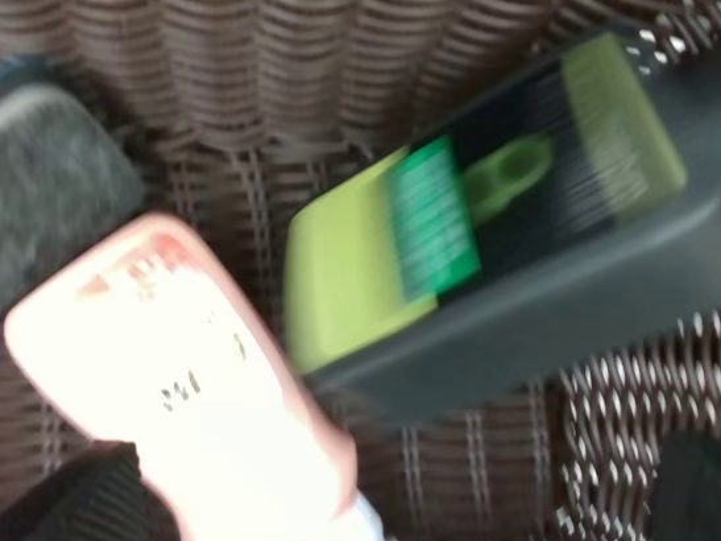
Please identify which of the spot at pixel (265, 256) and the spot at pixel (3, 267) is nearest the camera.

The spot at pixel (3, 267).

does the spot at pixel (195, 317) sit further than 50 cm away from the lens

No.

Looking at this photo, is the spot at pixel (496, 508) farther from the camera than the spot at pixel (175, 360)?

Yes.

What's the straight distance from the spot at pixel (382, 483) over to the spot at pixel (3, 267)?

13.5 cm.

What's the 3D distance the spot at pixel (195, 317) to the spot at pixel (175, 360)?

1.2 cm.

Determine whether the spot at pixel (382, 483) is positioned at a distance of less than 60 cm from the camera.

Yes.

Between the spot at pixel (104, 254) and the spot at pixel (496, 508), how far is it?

15.6 cm.

